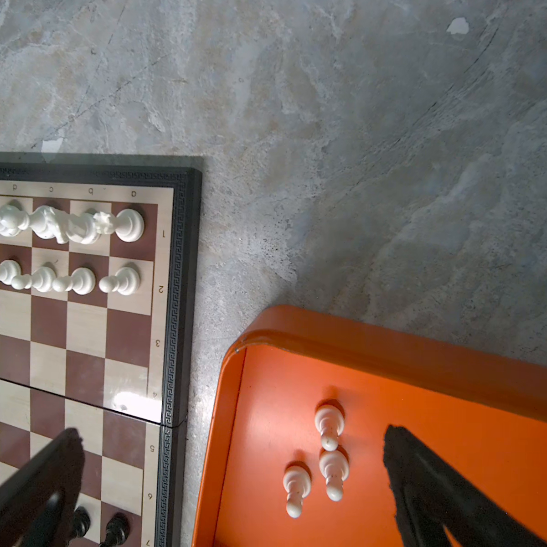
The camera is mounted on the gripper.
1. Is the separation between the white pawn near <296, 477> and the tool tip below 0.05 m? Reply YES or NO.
NO
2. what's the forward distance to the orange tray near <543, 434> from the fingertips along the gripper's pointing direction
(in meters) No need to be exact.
0.03 m
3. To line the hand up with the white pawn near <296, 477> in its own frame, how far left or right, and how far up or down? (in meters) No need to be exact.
right 0.04 m, down 0.09 m
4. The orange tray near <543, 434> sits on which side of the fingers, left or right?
right
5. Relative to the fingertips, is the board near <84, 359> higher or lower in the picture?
higher
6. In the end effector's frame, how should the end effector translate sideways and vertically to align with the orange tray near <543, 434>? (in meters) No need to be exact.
right 0.15 m, down 0.04 m
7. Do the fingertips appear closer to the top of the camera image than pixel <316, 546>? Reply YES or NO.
YES
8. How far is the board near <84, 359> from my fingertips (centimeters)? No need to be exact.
14 cm
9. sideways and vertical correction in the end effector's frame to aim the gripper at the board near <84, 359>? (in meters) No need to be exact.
left 0.09 m, down 0.05 m
